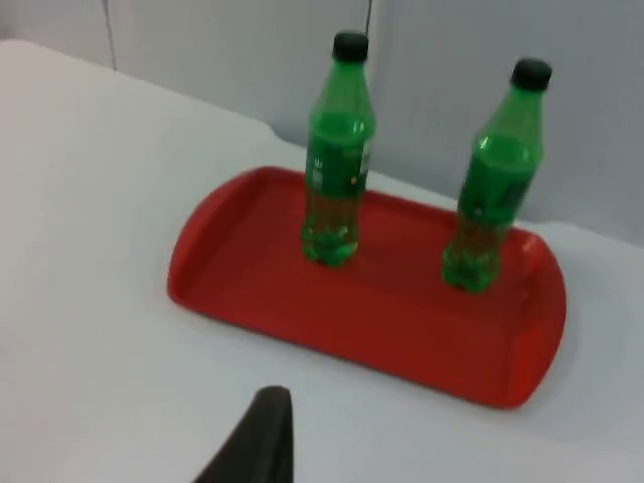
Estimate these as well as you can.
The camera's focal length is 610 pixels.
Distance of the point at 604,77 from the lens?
The depth is 633 mm.

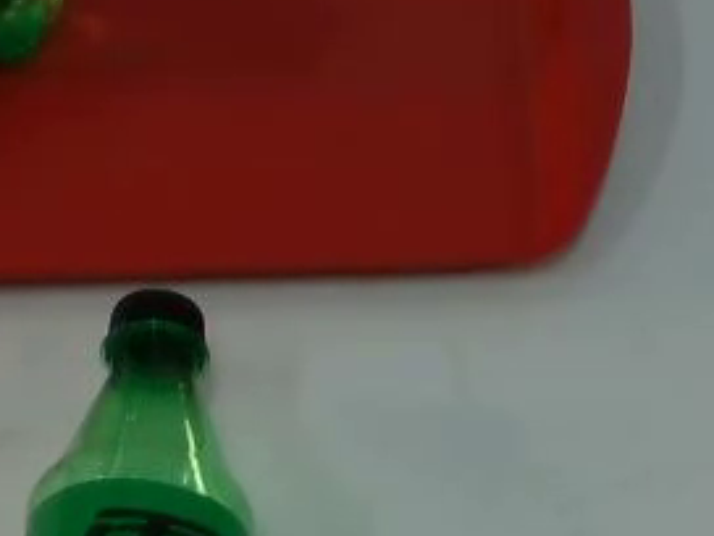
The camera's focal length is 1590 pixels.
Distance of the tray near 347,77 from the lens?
The depth is 606 mm.

